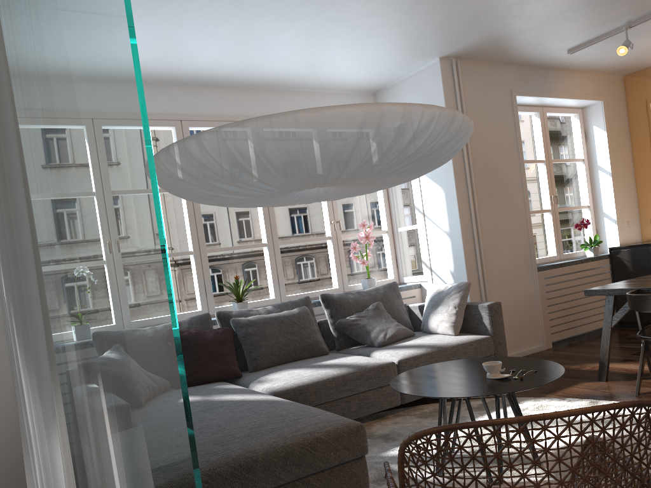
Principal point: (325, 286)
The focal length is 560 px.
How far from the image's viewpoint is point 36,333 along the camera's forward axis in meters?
1.64

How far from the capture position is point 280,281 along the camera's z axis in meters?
5.10

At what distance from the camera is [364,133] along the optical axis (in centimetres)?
196

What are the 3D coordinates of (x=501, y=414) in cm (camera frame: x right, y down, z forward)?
(113, 82, 361)

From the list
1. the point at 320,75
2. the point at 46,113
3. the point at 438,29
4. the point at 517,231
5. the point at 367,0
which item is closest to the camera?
the point at 46,113

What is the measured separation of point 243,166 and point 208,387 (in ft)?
6.43

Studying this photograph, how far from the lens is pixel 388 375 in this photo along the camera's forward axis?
3.79 metres

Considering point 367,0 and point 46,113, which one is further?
point 367,0

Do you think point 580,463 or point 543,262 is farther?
point 543,262

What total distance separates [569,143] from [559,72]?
1922 inches

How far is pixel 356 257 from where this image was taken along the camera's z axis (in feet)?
17.9

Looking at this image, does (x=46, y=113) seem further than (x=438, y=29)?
No

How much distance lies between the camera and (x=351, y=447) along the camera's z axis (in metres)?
2.44

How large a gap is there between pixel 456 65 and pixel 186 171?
3698 mm

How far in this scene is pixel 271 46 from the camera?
4190 mm

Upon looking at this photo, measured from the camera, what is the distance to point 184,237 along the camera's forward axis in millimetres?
54129

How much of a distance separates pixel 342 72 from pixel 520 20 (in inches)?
59.3

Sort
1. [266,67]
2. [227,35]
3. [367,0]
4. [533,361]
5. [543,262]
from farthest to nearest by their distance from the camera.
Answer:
1. [543,262]
2. [266,67]
3. [227,35]
4. [367,0]
5. [533,361]

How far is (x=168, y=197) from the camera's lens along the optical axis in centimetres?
5401

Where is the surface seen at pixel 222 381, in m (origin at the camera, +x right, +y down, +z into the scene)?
(-0.71, 0.66, 3.87)

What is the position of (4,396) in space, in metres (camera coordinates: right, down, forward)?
(-1.78, 0.62, 3.13)

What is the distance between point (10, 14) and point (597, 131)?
19.8 ft

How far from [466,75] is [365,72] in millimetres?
922
